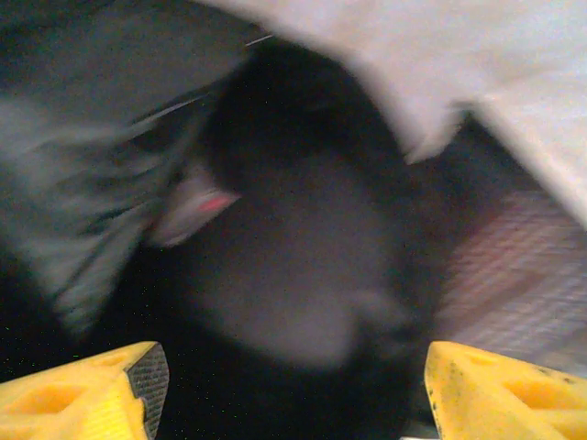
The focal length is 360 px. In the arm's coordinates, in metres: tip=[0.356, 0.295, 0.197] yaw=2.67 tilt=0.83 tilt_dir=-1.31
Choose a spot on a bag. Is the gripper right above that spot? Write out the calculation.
Bag: pixel (303, 275)
Going straight down, the gripper lands at: (453, 305)
Error right in the picture ≈ -0.112 m
Error up in the picture ≈ 0.020 m
Picture right, in the arm's axes = (cos(yaw), sin(yaw)) = (cos(2.67), sin(2.67)) = (-0.891, 0.454)
Picture up, in the arm's axes = (-sin(yaw), cos(yaw)) = (-0.454, -0.891)
Move = error right * picture right + error up * picture up = -0.112 * (-0.891, 0.454) + 0.020 * (-0.454, -0.891) = (0.091, -0.069) m
Goal = tip + move = (0.356, 0.295) + (0.091, -0.069) = (0.447, 0.226) m
Length of the move = sqrt(0.091^2 + (-0.069)^2) = 0.114 m
Lined up (within 0.02 m)? 0.114 >= 0.02, so no
